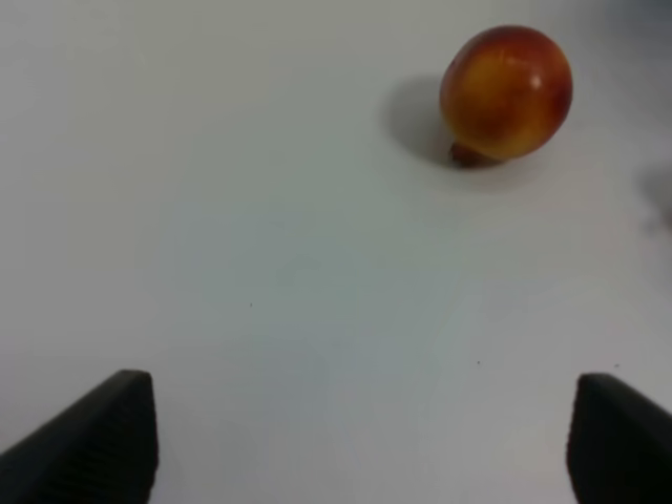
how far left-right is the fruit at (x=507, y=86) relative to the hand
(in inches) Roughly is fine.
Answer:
right 4
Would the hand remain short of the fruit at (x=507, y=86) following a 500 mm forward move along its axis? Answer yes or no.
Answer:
No
